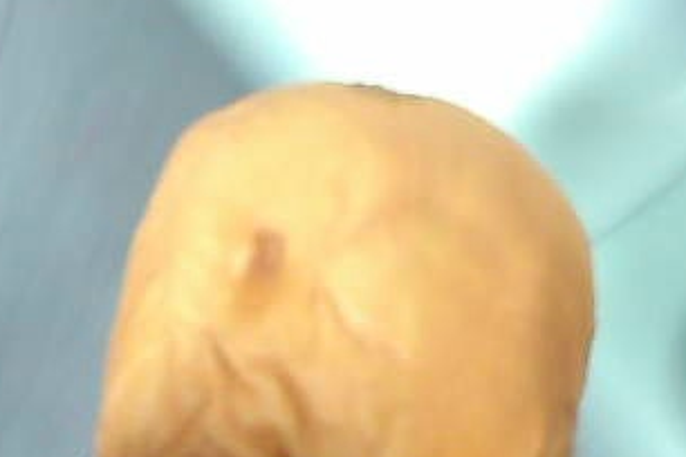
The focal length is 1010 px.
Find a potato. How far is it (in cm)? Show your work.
Location: (346, 435)
Edge pixels: (100, 423), (572, 437)
Size in the image = √((572 - 100)² + (437 - 423)²) = 472 px
Physical size ≈ 4.3 cm
Depth = focal length · physical size / size in the image = 1010 · 4.3 / 472 = 9.2 cm
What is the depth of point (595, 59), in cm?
18.7
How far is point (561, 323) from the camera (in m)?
0.090
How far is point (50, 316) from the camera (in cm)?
29.5
